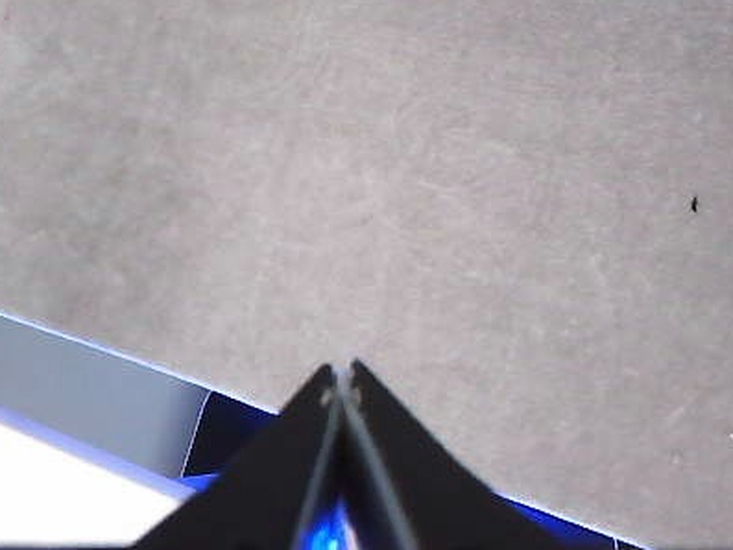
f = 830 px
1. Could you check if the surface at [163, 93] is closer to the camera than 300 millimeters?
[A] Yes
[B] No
[B] No
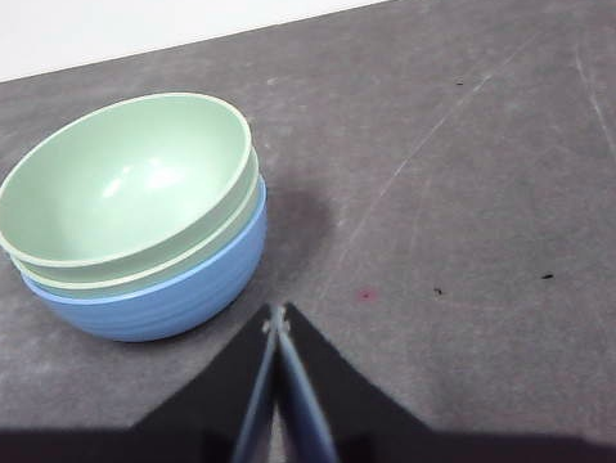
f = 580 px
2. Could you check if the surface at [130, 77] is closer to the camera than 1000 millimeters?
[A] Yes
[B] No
[A] Yes
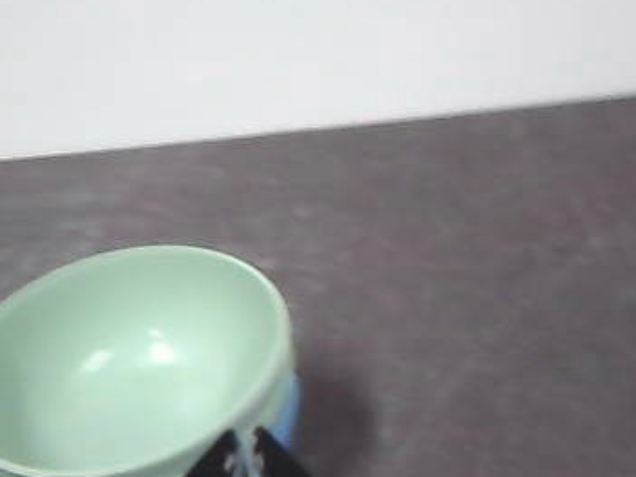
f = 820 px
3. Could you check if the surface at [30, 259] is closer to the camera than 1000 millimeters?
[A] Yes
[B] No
[A] Yes
